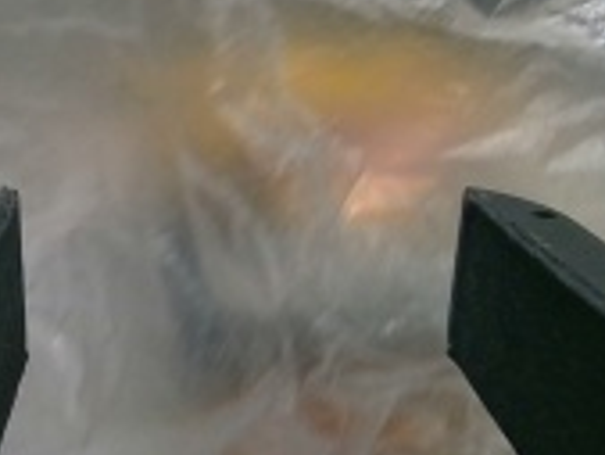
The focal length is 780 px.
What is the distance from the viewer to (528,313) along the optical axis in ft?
0.308

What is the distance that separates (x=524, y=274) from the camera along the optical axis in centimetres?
9.5

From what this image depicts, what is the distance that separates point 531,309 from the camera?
93 mm

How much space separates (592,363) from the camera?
83 mm

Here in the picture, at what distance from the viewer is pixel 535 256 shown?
9.3cm

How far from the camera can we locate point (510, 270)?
98 mm
